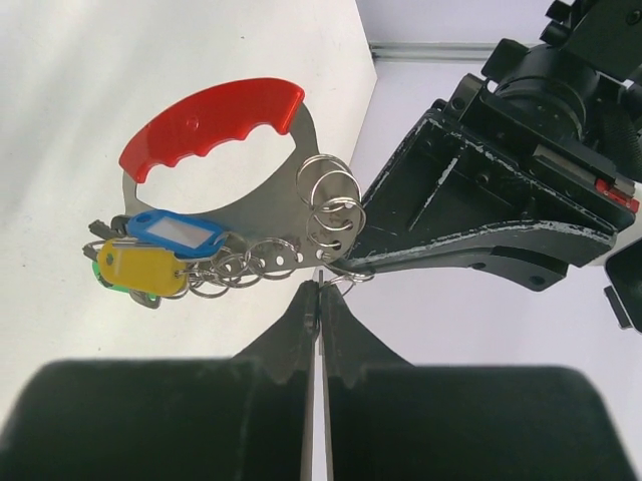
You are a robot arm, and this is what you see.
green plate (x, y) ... Not in this picture.
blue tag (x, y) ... x=176, y=228
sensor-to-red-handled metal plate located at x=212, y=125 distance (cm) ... 15.5
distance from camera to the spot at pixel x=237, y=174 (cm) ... 51.0
